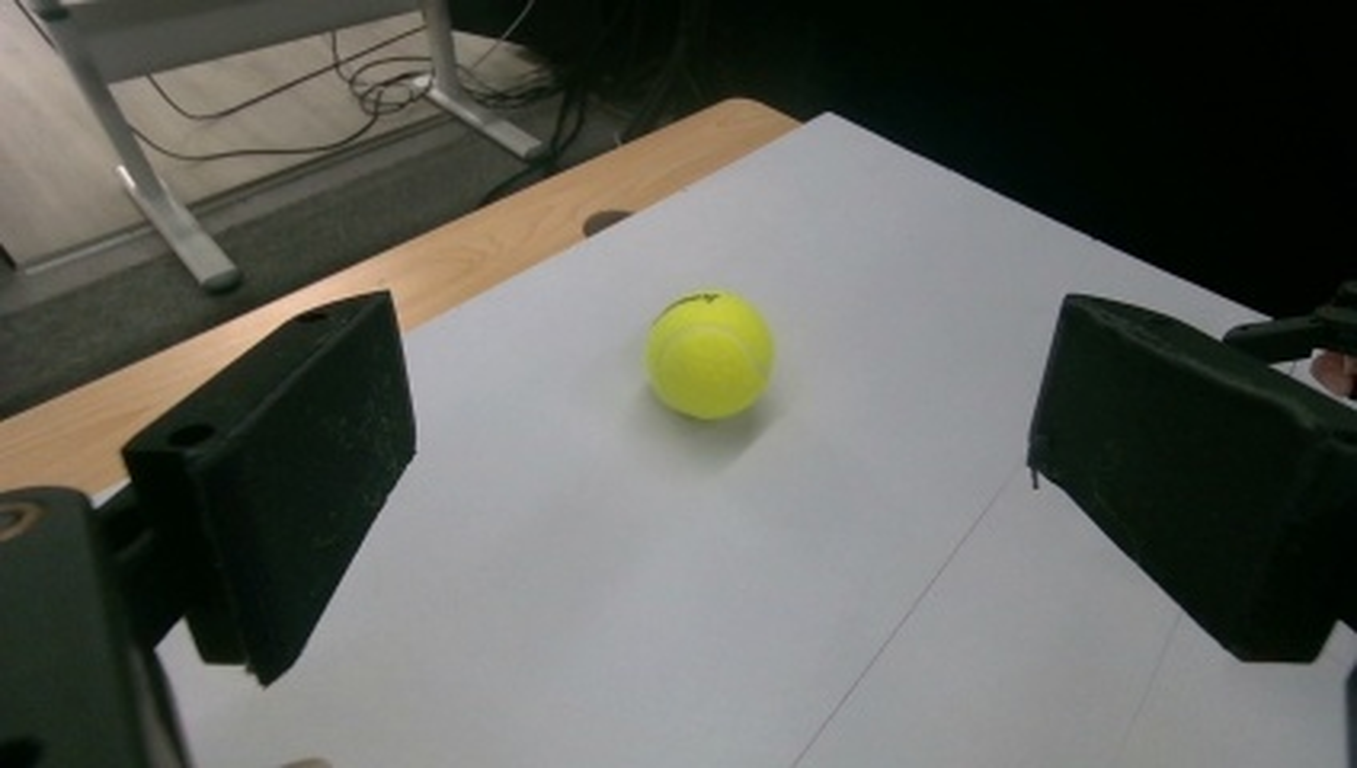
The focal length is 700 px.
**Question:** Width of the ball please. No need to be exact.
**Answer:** I'd put it at 64 mm.

